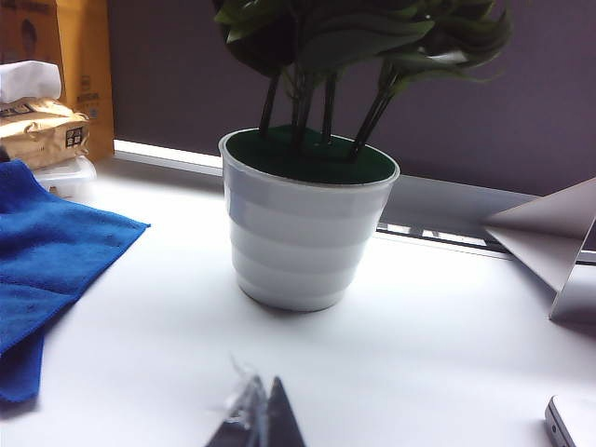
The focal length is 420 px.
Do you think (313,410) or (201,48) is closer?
(313,410)

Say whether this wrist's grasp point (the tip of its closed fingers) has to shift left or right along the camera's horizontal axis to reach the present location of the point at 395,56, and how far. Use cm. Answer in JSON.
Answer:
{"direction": "right", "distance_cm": 6.5}

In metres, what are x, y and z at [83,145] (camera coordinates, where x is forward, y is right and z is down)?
(0.536, -0.281, -0.100)

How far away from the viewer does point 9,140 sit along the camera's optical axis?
0.446m

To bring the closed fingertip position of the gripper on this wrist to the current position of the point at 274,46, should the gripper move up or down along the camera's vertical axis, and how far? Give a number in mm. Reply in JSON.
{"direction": "up", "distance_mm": 158}

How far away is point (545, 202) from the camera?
534mm

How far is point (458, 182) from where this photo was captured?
63.7cm

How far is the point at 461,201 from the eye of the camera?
617 mm

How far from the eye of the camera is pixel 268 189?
316 millimetres

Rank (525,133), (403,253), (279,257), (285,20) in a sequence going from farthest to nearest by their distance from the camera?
(525,133) → (403,253) → (279,257) → (285,20)

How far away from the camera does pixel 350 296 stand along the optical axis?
1.352 feet

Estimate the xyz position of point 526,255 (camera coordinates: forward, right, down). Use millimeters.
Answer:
(517, 268, 38)

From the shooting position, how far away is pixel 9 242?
38.9 centimetres

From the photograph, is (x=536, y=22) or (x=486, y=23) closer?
(x=486, y=23)

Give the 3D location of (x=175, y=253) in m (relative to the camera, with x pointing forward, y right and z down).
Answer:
(0.440, -0.136, 0.030)

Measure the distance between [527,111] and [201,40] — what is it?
0.463 meters

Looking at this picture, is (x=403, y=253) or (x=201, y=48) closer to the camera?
(x=403, y=253)

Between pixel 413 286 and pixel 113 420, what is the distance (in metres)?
0.303

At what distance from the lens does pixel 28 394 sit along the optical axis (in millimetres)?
261

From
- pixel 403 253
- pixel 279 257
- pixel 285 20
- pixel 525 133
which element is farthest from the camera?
pixel 525 133

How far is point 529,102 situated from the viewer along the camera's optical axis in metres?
0.580

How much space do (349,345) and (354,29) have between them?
0.776ft

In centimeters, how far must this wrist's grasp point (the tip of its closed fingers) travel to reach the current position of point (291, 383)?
22.2

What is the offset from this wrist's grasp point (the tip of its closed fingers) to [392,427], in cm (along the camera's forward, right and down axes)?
(18.6, 6.7, 9.7)

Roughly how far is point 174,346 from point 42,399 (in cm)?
8.8

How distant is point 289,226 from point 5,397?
0.210 meters

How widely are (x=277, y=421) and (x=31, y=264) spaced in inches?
15.09
